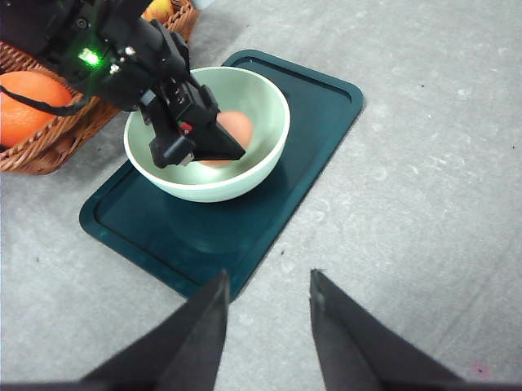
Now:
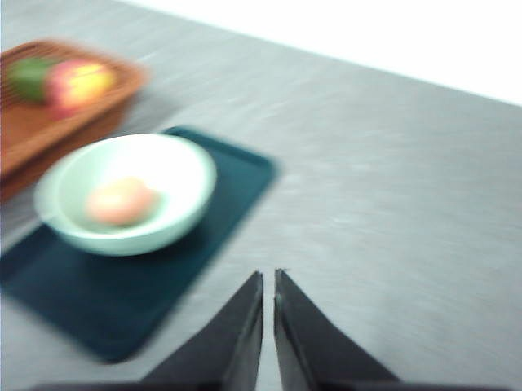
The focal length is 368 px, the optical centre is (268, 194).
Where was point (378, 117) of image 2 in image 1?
[487, 25]
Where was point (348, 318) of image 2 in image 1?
[446, 275]
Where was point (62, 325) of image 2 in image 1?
[155, 270]
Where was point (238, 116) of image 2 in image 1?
[314, 31]
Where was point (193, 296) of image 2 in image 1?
[278, 245]
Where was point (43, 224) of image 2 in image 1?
[124, 165]
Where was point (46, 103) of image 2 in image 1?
hidden
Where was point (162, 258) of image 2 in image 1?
[243, 204]
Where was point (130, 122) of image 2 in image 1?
[197, 46]
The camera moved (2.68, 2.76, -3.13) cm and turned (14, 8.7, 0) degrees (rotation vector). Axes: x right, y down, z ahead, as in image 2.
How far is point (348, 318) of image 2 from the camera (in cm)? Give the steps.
Same point in image 1: (446, 275)
Lens distortion: small
With the camera's turn undone = (446, 275) rotated by (-14, -8.7, 0) degrees = (393, 368)
Disparity in y = 368 - 318 = 50 px
Pixels from centre = 368 - 194 = 174 px
Depth = (focal length * move down - pixels from centre * move ahead) / disparity = (368 * 2.76 - 174 * (-3.13)) / 50 = (1015.68 - (-544.62)) / 50 = 1560.3 / 50 = 31.2 cm
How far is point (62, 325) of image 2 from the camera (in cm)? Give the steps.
Same point in image 1: (155, 270)
Lens distortion: small
With the camera's turn undone = (155, 270) rotated by (-14, -8.7, 0) degrees = (76, 380)
Disparity in y = 380 - 325 = 55 px
Pixels from centre = 380 - 194 = 186 px
Depth = (focal length * move down - pixels from centre * move ahead) / disparity = (368 * 2.76 - 186 * (-3.13)) / 55 = (1015.68 - (-582.18)) / 55 = 1597.86 / 55 = 29.1 cm
